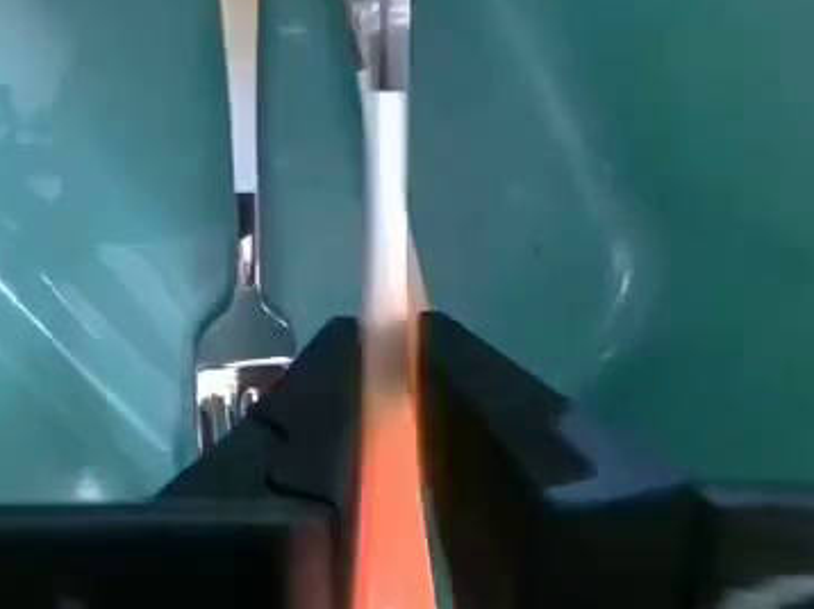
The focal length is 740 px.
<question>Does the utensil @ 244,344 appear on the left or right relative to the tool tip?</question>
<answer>Left.</answer>
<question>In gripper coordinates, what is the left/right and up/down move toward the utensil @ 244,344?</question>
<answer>Left 26 mm, then down 21 mm.</answer>
